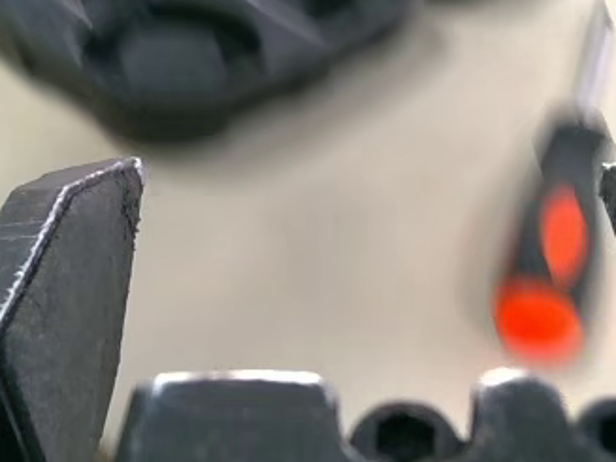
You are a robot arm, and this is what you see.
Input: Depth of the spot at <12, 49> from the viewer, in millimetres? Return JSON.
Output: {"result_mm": 235}
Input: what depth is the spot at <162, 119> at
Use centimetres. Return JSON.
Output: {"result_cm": 22.4}
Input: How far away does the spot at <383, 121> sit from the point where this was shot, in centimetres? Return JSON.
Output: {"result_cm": 26.0}
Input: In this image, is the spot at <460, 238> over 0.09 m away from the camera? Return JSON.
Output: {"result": true}
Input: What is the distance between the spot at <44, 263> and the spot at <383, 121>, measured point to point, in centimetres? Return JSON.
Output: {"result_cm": 20.3}
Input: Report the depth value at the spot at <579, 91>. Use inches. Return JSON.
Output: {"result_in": 10.9}
